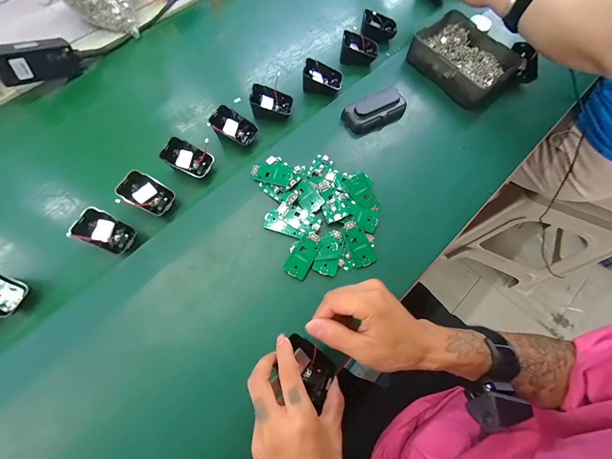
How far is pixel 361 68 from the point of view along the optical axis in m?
0.53

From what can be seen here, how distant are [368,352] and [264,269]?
0.570 feet

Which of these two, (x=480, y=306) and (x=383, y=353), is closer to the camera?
(x=383, y=353)

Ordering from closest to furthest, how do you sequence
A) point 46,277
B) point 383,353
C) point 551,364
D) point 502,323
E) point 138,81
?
point 383,353 → point 551,364 → point 46,277 → point 138,81 → point 502,323

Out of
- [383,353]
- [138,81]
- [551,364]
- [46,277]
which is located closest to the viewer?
[383,353]

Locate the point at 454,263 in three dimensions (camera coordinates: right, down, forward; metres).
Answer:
(0.607, 0.139, 1.110)

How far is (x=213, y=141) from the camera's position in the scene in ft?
1.47

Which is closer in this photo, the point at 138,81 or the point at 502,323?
the point at 138,81

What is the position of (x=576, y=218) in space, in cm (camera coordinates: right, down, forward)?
(71.4, -3.0, 71.9)

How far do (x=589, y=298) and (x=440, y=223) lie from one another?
114.6 centimetres

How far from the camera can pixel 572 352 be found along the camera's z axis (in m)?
0.30

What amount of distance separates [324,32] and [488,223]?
0.74 m

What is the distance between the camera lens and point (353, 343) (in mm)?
251

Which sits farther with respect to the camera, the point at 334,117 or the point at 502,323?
the point at 502,323

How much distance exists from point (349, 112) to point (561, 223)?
2.388 ft

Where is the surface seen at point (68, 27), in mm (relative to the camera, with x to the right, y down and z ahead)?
(-497, -424, 570)

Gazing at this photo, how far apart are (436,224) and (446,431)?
0.987ft

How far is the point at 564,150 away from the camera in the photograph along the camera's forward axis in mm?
611

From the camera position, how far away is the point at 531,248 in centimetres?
114.1

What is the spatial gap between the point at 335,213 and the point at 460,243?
2.656 ft

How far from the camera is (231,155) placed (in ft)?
1.49

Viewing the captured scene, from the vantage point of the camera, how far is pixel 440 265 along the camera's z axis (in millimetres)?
1115

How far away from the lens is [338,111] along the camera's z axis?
46.9cm
